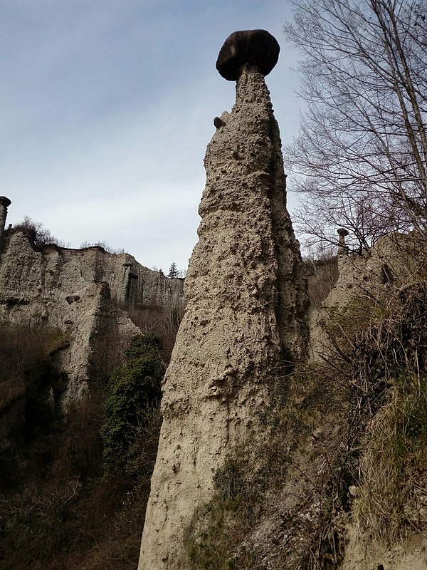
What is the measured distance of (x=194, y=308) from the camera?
24.3ft

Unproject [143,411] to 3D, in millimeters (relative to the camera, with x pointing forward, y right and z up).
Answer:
(13055, -1857, -3347)

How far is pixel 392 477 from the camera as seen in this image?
4180 millimetres

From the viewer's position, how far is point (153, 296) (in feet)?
131

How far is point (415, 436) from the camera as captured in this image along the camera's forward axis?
4379mm

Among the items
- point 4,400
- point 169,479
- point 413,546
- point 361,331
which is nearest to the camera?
point 413,546

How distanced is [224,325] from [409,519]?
353 cm

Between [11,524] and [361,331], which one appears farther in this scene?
[11,524]

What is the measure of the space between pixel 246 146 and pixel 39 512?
33.2 ft

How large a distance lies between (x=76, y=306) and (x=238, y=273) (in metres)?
15.9

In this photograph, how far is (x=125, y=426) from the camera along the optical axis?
13273 millimetres

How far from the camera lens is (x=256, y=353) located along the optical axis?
6.59 m

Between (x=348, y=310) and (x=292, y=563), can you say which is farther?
(x=348, y=310)

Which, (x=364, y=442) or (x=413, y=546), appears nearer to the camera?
(x=413, y=546)

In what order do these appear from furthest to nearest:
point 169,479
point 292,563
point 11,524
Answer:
point 11,524 → point 169,479 → point 292,563

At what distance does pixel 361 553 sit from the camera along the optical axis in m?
4.08

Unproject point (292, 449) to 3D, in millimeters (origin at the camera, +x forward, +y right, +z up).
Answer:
(5965, 952, -1986)

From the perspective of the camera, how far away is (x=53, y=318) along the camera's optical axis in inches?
1034

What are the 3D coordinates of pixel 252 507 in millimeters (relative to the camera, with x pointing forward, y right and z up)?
(5531, 443, -2496)

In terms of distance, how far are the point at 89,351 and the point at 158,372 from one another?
5.16 m

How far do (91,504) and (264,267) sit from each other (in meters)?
8.59

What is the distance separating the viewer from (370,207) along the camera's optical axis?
6.57 metres

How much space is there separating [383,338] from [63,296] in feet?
83.6
